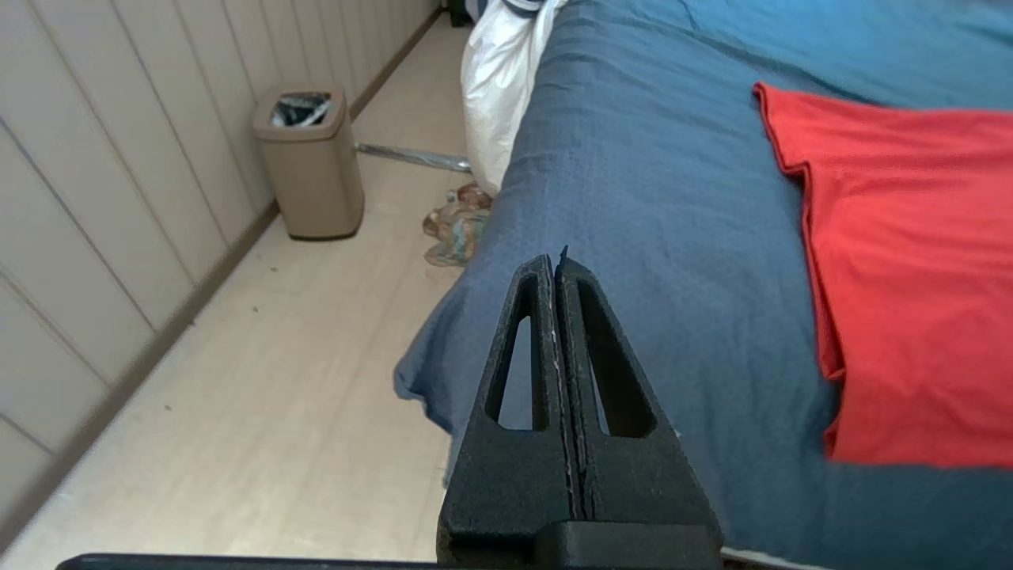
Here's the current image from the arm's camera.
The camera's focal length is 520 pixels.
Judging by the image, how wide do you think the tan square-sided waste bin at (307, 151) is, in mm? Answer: 173 mm
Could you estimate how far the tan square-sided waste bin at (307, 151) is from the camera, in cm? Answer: 99.7 cm
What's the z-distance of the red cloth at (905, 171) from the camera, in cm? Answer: 43.9 cm
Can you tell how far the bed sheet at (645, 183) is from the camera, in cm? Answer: 39.7 cm
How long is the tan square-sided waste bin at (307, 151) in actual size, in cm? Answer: 32.6 cm
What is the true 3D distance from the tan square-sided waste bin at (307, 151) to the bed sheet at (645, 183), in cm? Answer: 80.0 cm
